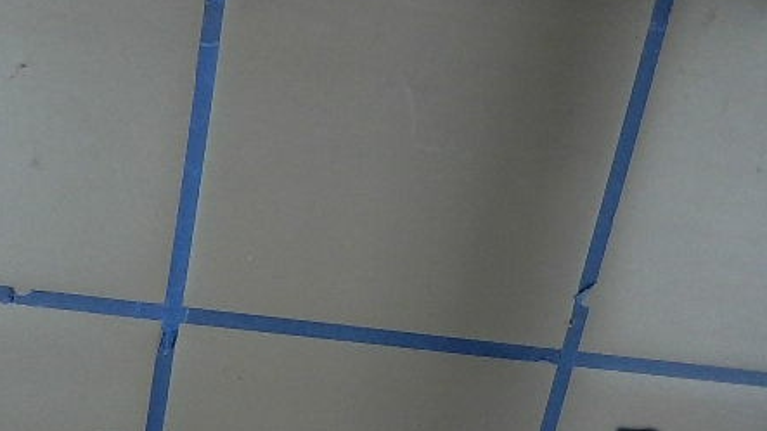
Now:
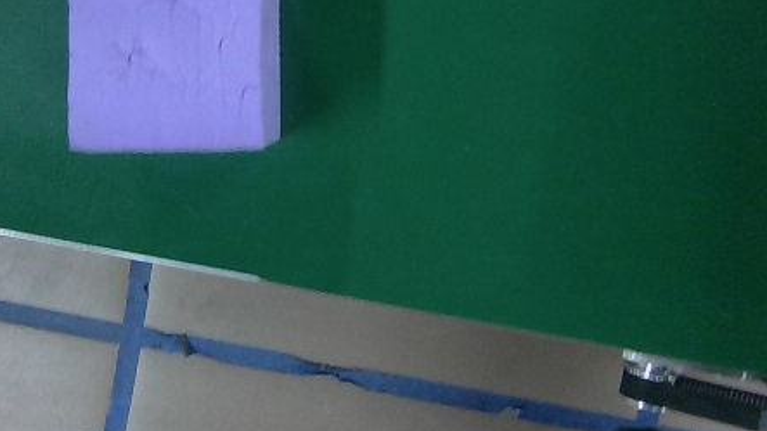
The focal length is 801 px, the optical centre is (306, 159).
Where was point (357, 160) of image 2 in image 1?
out of view
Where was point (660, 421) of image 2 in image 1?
out of view
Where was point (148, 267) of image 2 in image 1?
out of view
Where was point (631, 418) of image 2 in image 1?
out of view
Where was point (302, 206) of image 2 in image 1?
out of view
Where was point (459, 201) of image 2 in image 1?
out of view
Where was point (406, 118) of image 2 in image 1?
out of view
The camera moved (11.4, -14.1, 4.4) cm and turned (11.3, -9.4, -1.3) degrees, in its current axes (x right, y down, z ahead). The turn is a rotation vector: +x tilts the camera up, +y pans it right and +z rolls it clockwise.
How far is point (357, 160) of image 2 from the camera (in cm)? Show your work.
Same point in image 1: out of view, so can't triangulate
Depth by eye ≈ 28.9 cm
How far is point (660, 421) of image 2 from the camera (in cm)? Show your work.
Same point in image 1: out of view, so can't triangulate
Depth by eye ≈ 34.8 cm
